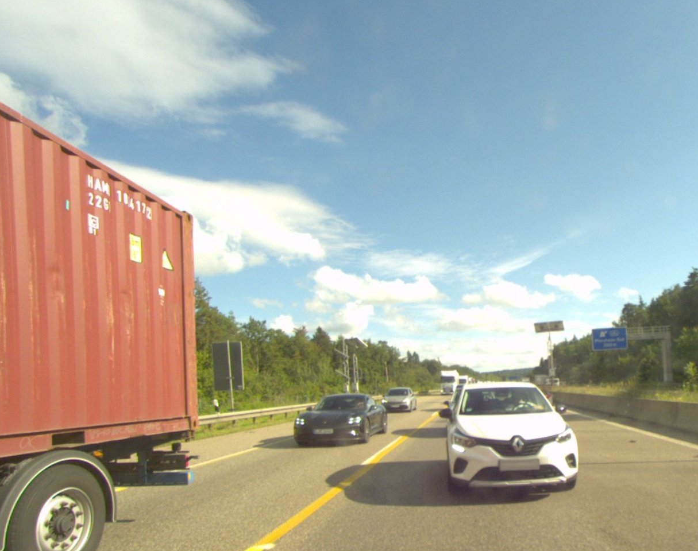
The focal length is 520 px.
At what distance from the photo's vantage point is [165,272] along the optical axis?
21.5 ft

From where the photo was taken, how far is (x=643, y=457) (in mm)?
9361

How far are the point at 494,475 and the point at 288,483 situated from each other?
4558mm

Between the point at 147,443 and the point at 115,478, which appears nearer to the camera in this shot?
the point at 147,443

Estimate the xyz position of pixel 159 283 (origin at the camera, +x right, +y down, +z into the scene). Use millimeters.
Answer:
(-1944, 165, 6479)

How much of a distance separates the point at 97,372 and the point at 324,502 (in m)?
3.72

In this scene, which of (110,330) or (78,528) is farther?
(110,330)

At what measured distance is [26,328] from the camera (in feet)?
15.3

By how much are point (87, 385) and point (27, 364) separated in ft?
2.25

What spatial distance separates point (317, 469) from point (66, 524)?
6451 millimetres

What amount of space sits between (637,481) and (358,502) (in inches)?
177

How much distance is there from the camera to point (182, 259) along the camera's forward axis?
6871mm

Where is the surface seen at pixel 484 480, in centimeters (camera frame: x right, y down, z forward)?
(171, 256, 610)

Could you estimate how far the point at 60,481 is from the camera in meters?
4.63

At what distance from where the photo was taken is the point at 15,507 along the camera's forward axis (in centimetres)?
420

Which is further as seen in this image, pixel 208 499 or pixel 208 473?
pixel 208 473

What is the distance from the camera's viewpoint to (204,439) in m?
18.6

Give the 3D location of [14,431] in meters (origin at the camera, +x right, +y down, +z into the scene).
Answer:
(-2.36, 1.19, 4.36)

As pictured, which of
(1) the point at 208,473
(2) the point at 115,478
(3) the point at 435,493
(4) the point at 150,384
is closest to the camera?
(4) the point at 150,384

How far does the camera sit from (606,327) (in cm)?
6583

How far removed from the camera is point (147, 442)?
5.90 meters

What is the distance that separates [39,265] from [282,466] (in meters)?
7.65

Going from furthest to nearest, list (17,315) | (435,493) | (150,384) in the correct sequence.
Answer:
(435,493) > (150,384) > (17,315)
